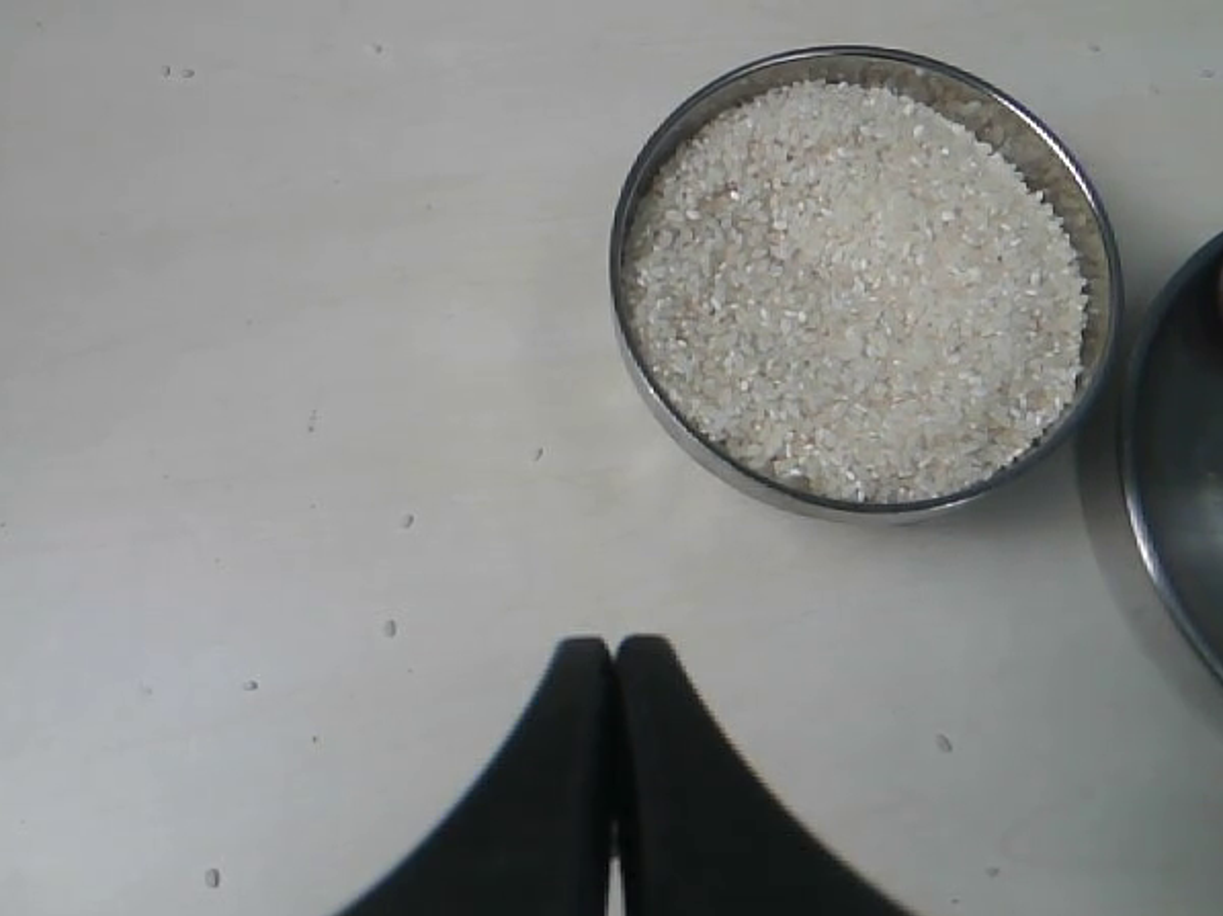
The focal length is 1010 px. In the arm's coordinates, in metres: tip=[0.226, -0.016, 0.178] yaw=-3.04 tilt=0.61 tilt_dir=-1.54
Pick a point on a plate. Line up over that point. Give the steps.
Plate: pixel (1189, 472)
Where the gripper would land: (574, 708)
Offset right in the image ≈ 0.191 m
Offset up in the image ≈ 0.073 m
Image right, in the arm's axes = (cos(yaw), sin(yaw)) = (cos(-3.04), sin(-3.04)) = (-0.995, -0.101)
Image up, in the arm's axes = (-sin(yaw), cos(yaw)) = (0.101, -0.995)
Move = offset right × image right + offset up × image up = 0.191 × (-0.995, -0.101) + 0.073 × (0.101, -0.995) = (-0.183, -0.092) m
New position = tip + move = (0.226, -0.016) + (-0.183, -0.092) = (0.043, -0.108) m
Length of the move = √((-0.183)² + (-0.092)²) = 0.205 m
Lined up before the move (within 0.02 m)? 0.205 ≥ 0.02, so no
